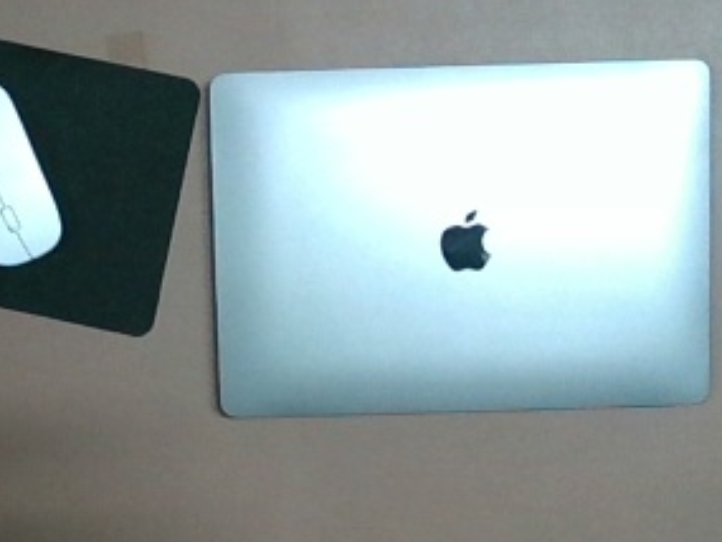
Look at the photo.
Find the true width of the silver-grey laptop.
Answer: 8.2 inches
